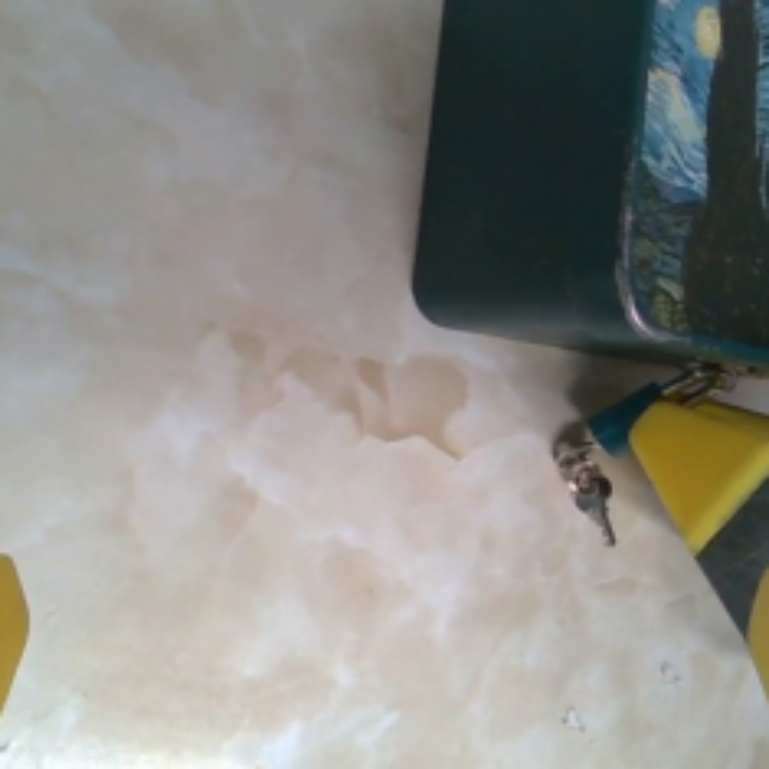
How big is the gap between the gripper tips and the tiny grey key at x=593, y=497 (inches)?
6.6 inches
